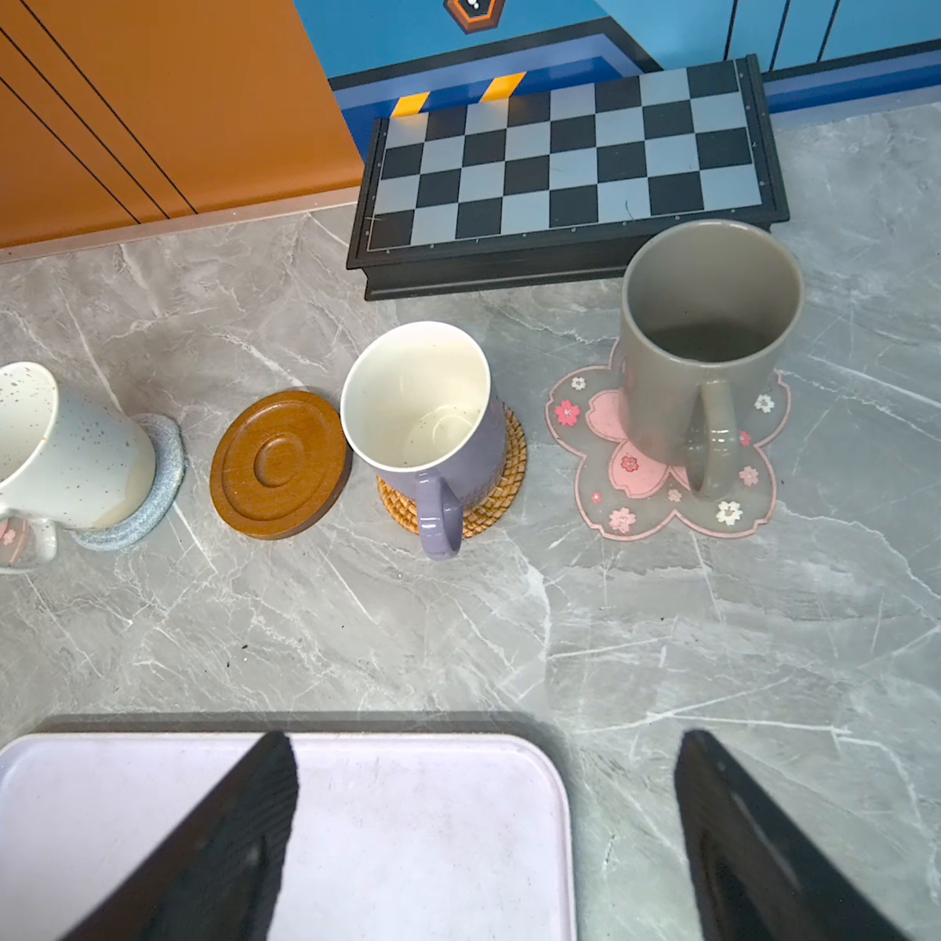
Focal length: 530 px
Prompt: Straight-line distance, gripper fingertips to the lavender cup at [426, 424]?
Response: It measures 29.0 cm.

Prompt: Report fingertip-to-grey cup at [703, 326] range.
Response: It measures 28.2 cm.

Prompt: If you want to line up with the pink flower coaster at [612, 424], is it a left or a right move?
Response: Right!

Prompt: Ignoring left-right and up-down, how far ahead of the fingers along the approach axis is the pink flower coaster at [612, 424]?
Response: 26.4 cm ahead.

